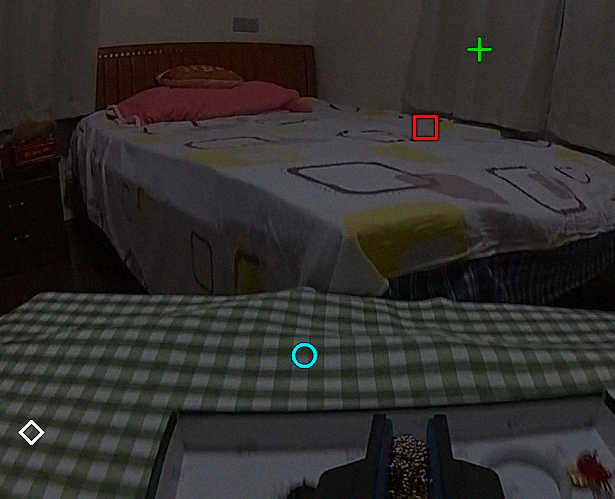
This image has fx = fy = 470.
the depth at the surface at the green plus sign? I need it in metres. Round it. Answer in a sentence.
The surface at the green plus sign sits 1.79 m from the camera.
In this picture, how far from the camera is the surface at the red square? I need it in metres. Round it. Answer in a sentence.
From the viewpoint of this photo, the surface at the red square is 1.79 m away.
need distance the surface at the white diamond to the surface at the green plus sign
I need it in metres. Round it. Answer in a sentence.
Going straight from the surface at the white diamond to the surface at the green plus sign covers 2.01 m.
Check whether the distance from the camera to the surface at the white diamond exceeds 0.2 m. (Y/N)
Y
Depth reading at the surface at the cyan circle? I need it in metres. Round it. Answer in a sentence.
The distance between the lens and the surface at the cyan circle is 0.42 m.
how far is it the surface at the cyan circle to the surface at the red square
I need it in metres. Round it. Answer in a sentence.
The estimated distance from the surface at the red square to the surface at the cyan circle is 1.57 m.
